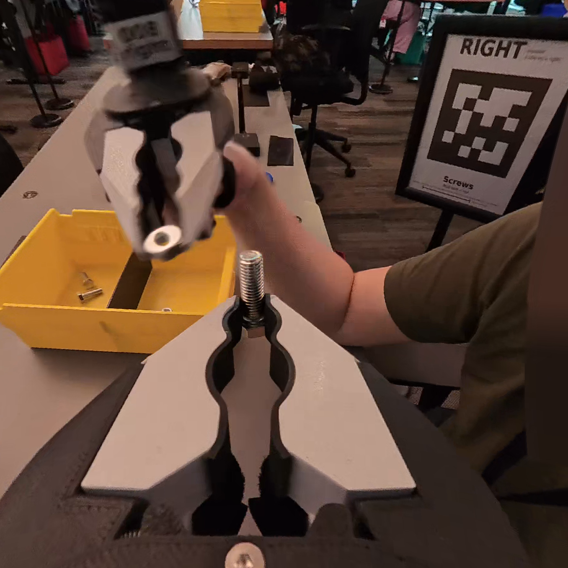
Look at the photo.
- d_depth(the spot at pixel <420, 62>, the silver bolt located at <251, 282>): 449 cm
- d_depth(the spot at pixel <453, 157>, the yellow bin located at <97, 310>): 36 cm
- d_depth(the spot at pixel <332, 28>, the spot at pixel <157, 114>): 167 cm
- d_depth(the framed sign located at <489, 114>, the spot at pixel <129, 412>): 59 cm
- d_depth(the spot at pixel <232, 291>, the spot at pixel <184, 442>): 44 cm
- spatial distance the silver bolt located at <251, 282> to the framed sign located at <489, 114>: 70 cm
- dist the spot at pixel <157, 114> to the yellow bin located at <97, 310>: 25 cm
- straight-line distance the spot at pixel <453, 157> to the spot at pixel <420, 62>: 471 cm
